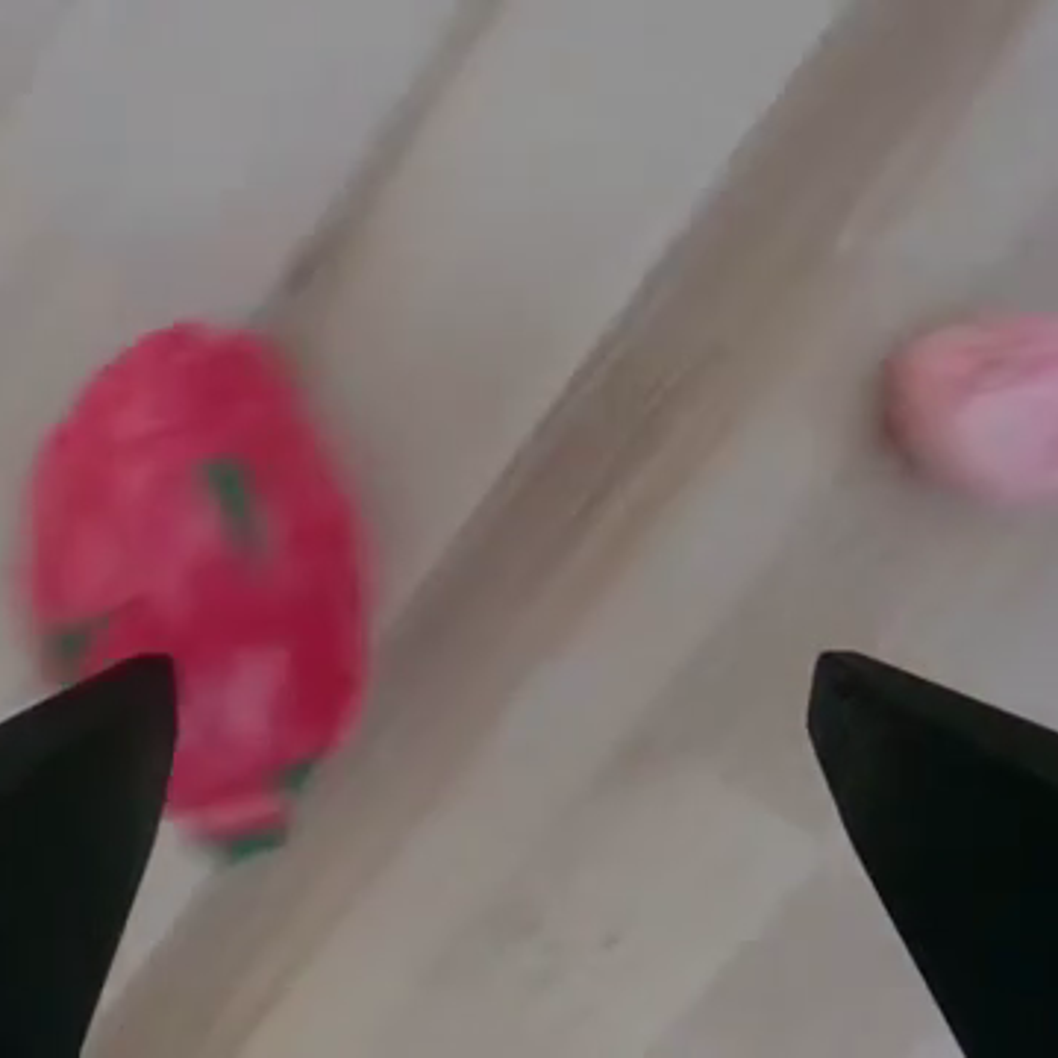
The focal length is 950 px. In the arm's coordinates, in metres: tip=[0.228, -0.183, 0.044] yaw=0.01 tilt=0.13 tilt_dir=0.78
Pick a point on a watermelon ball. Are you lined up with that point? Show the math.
Watermelon ball: pixel (195, 533)
Going straight down, the gripper lands at: (447, 568)
Gap right in the image ≈ -0.035 m
Gap up in the image ≈ 0.018 m
Image right, in the arm's axes = (cos(yaw), sin(yaw)) = (cos(0.01), sin(0.01)) = (1.000, 0.010)
Image up, in the arm's axes = (-sin(yaw), cos(yaw)) = (-0.010, 1.000)
Move = gap right × image right + gap up × image up = -0.035 × (1.000, 0.010) + 0.018 × (-0.010, 1.000) = (-0.035, 0.018) m
Goal = tip + move = (0.228, -0.183) + (-0.035, 0.018) = (0.193, -0.165) m
Length of the move = √((-0.035)² + 0.018²) = 0.039 m
Lined up (within 0.02 m)? 0.039 ≥ 0.02, so no
